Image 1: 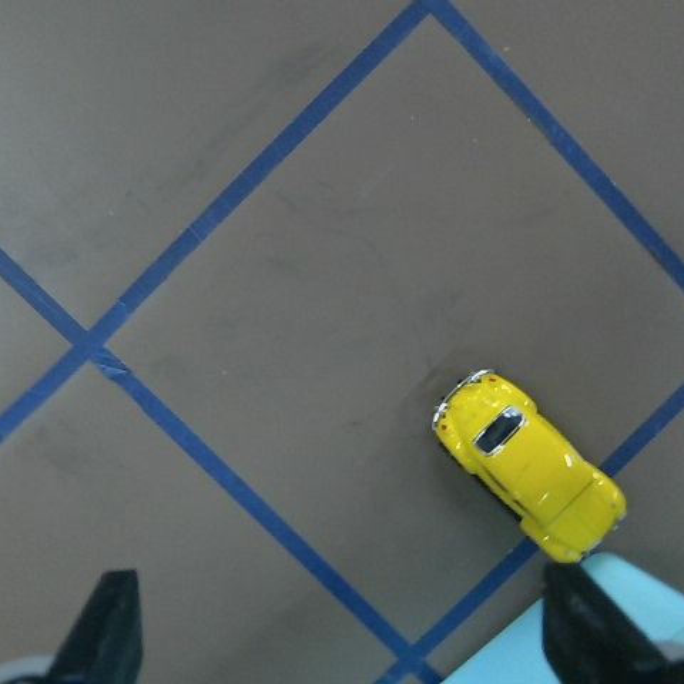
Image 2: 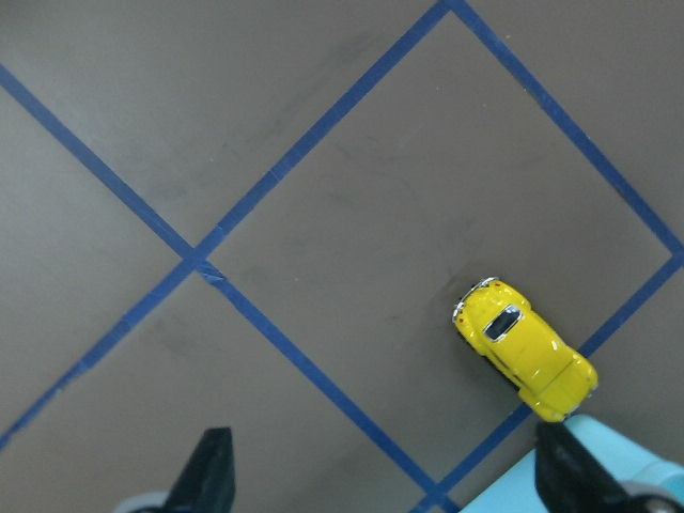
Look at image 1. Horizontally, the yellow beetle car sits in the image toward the right.
